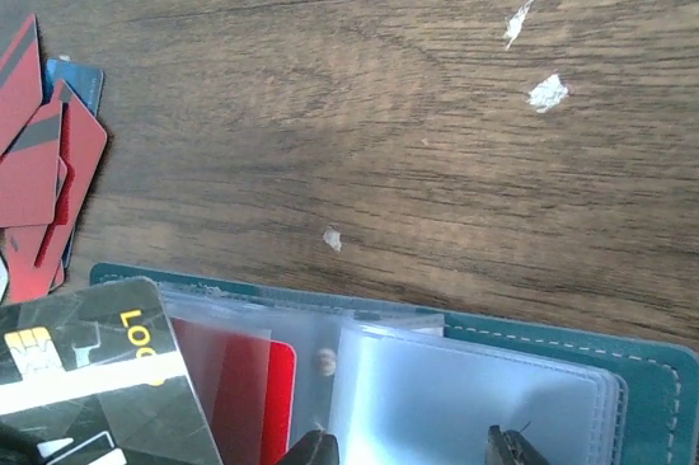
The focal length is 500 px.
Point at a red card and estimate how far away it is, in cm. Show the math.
Position in the image: (29, 164)
Edges: (25, 225), (32, 118)
Size in the image = √((32 − 25)² + (225 − 118)²) = 107 px
Actual size ≈ 5.0 cm
Distance from the camera = focal length × actual size / size in the image = 500 × 5.0 / 107 = 23.4 cm
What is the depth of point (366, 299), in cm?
12.6
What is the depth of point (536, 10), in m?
0.104
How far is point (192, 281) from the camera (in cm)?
16.2
